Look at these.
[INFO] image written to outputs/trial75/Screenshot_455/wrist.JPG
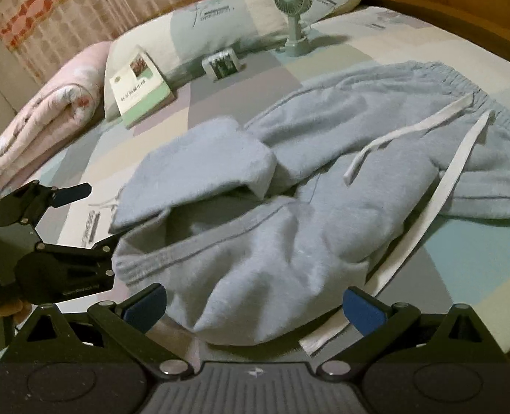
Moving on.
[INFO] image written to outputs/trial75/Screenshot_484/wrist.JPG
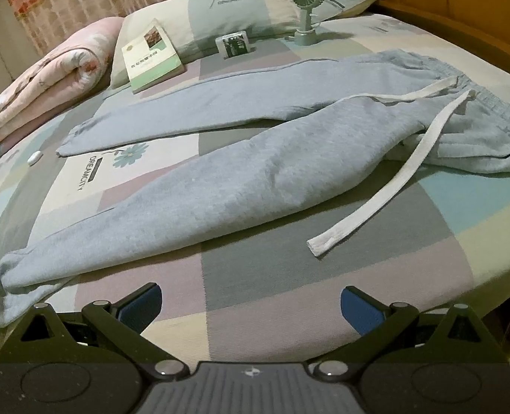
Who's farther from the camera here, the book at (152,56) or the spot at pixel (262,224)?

That would be the book at (152,56).

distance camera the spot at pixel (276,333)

It's about 7.9in away.

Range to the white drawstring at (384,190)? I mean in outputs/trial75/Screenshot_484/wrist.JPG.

Somewhere near 10.2in.

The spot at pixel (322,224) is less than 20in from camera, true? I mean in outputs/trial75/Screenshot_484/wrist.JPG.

Yep

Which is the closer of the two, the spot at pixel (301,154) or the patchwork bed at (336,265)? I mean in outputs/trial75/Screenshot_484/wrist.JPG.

The patchwork bed at (336,265) is in front.

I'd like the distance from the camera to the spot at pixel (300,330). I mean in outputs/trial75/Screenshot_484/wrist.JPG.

The camera is 7.8in from the spot at pixel (300,330).

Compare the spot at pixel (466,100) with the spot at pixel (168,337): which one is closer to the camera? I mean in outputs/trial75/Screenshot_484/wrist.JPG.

Pretty sure it's the spot at pixel (168,337).

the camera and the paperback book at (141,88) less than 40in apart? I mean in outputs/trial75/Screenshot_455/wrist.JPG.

Yep

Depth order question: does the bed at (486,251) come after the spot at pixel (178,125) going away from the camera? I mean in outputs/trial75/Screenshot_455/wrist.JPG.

Nope

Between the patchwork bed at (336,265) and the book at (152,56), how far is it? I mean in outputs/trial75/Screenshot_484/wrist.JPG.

Straight line: 31.3in.

